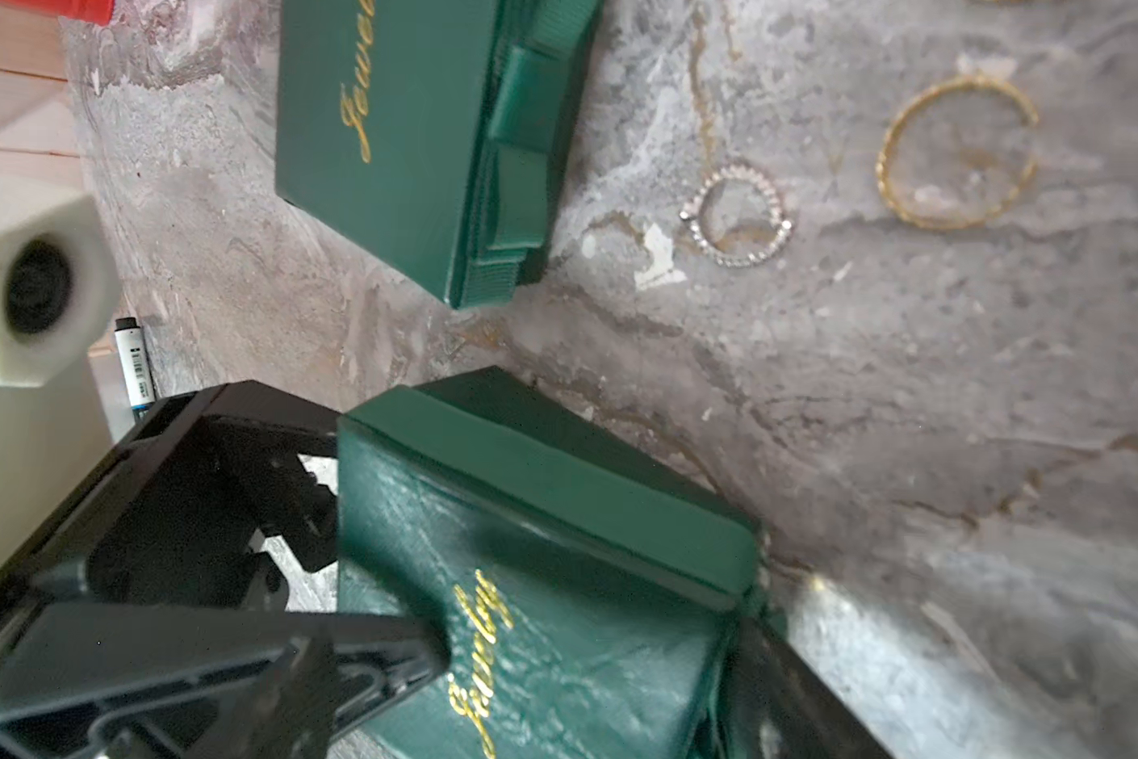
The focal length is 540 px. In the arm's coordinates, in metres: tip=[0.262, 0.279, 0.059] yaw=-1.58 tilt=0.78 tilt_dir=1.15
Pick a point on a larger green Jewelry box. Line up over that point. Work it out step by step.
Larger green Jewelry box: pixel (515, 528)
Where the gripper would land: (572, 631)
Gap right in the picture ≈ -0.011 m
Gap up in the picture ≈ 0.017 m
Picture right, in the arm's axes = (cos(yaw), sin(yaw)) = (cos(-1.58), sin(-1.58)) = (-0.009, -1.000)
Picture up, in the arm's axes = (-sin(yaw), cos(yaw)) = (1.000, -0.009)
Move = gap right * picture right + gap up * picture up = -0.011 * (-0.009, -1.000) + 0.017 * (1.000, -0.009) = (0.017, 0.011) m
Target = tip + move = (0.262, 0.279) + (0.017, 0.011) = (0.279, 0.290) m
Distance to move = sqrt(0.017^2 + 0.011^2) = 0.02025 m
Already lined up (within 0.02 m)? 0.02025 >= 0.02, so no
